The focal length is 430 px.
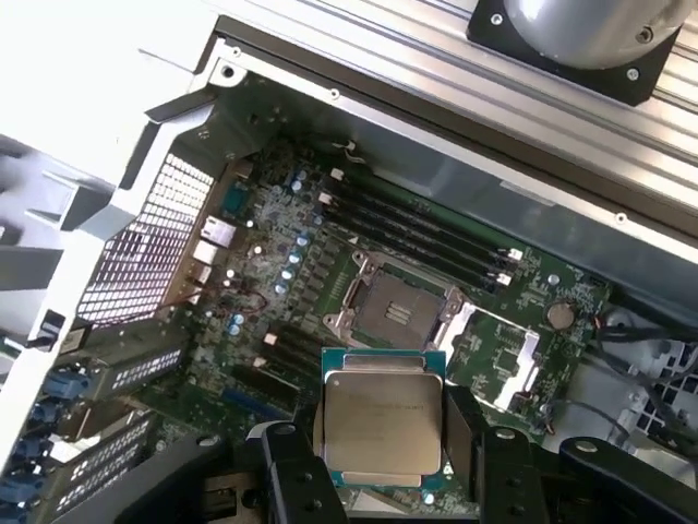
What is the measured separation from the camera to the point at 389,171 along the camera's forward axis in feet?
1.056

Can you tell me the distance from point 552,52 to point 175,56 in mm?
294

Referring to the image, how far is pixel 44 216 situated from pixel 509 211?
1.138 ft

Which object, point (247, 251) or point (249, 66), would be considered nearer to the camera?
point (249, 66)

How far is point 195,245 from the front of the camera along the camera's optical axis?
320mm

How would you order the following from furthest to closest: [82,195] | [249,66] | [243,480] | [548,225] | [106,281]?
1. [82,195]
2. [548,225]
3. [106,281]
4. [249,66]
5. [243,480]

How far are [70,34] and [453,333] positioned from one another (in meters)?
0.409

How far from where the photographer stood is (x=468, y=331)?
0.336 meters

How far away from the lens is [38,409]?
23.1 cm

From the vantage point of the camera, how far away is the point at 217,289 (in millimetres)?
342

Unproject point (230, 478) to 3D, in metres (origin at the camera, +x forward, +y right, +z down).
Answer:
(0.099, -0.028, 0.049)

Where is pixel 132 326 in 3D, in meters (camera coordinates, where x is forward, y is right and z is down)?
(0.290, -0.147, 0.041)

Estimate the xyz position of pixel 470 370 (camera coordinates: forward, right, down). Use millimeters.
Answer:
(336, 94, 81)

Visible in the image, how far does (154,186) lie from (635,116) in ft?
1.209

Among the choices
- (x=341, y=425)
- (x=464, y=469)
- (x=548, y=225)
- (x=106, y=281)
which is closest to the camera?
(x=464, y=469)

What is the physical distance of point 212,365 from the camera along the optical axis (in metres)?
0.348

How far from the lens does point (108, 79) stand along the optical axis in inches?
14.40

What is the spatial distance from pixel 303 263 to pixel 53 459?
0.200 m

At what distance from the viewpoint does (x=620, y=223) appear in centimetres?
18.5

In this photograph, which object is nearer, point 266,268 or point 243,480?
point 243,480

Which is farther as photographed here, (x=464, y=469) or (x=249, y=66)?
(x=249, y=66)

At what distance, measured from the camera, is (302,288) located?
13.46 inches

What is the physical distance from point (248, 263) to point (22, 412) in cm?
17.8
